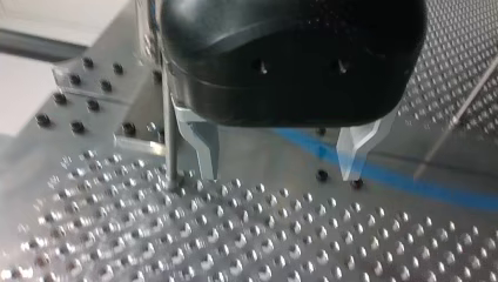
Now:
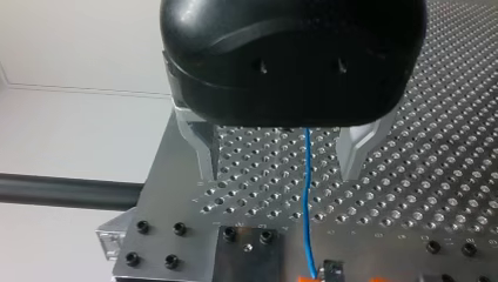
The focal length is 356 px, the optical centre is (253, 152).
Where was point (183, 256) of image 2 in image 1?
[115, 86]
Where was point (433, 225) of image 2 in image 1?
hidden
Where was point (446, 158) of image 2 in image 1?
hidden
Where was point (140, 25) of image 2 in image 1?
out of view
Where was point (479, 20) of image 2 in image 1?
out of view
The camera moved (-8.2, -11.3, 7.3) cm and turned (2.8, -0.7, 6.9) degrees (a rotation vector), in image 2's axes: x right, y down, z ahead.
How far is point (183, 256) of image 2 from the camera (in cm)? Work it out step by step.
Match in image 1: (115, 86)
Lens distortion: small
Corrected for the turn = (115, 86) rotated by (-2.8, 0.7, -6.9) degrees = (115, 121)
Parallax in y = 121 − 256 = -135 px
Pixels from centre = 121 − 152 = -31 px
Depth = (focal length × move down − pixels from centre × move ahead) ÷ parallax = (356 × (-11.3) − (-31) × 7.3) ÷ (-135) = (-4022.8 − (-226.3)) ÷ (-135) = -3796.5 ÷ (-135) = 28.1 cm
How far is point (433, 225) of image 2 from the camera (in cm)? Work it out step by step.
Match in image 1: hidden, so can't triangulate
Estimated depth ≈ 32.0 cm
